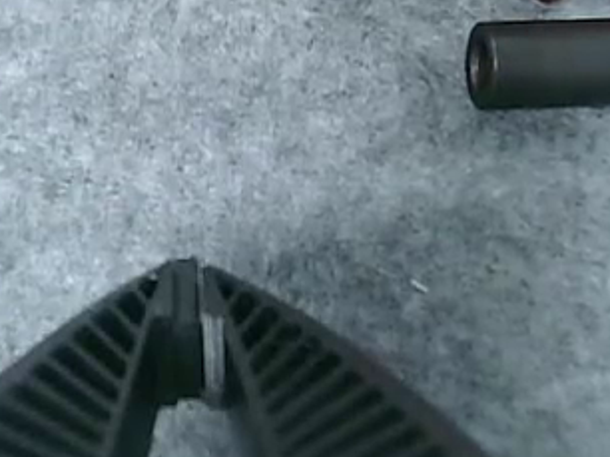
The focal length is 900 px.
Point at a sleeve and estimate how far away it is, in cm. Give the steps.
Location: (561, 62)
Edge pixels: (561, 21), (564, 107)
Size in pixels = √((564 − 561)² + (107 − 21)²) = 86 px
Actual size ≈ 1.7 cm
Depth = focal length × actual size / size in pixels = 900 × 1.7 / 86 = 17.8 cm
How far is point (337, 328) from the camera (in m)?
0.170
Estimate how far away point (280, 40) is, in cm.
19.4
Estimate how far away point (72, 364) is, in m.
0.108
